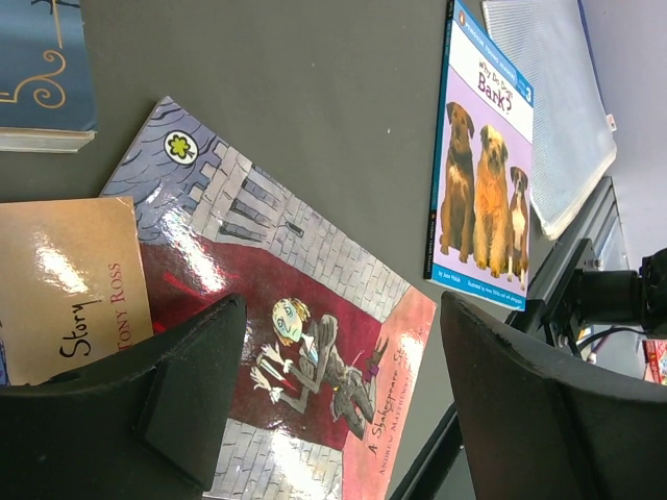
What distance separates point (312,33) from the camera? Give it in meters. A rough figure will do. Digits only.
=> 0.21
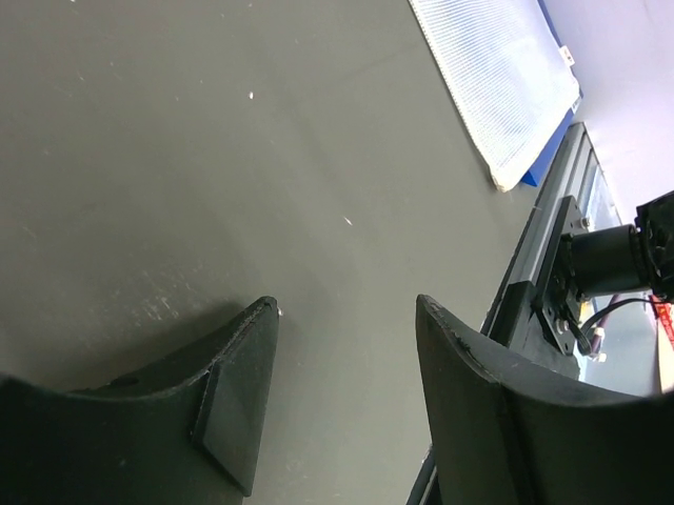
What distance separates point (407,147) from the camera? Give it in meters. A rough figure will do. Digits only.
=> 0.25
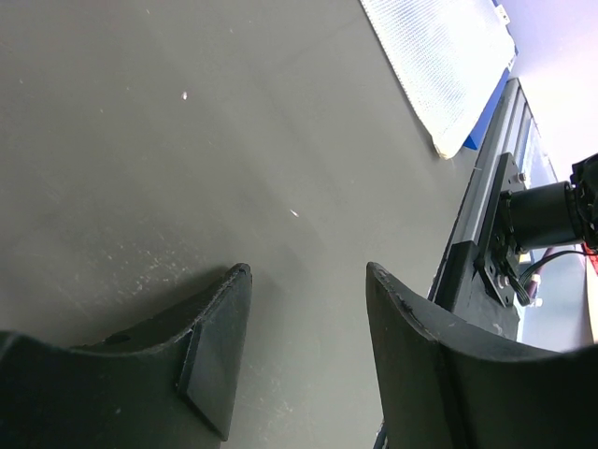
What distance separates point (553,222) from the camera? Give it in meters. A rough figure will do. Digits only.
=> 0.34
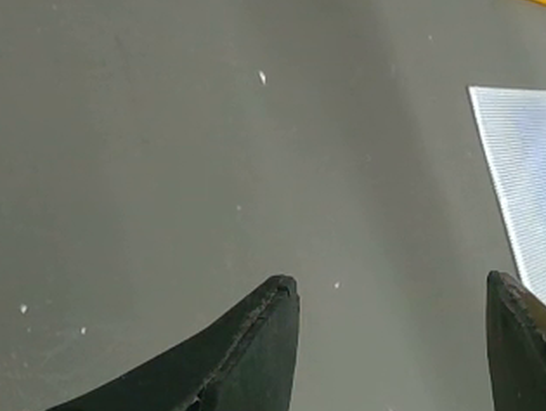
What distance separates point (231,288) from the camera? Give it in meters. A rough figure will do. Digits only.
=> 0.29
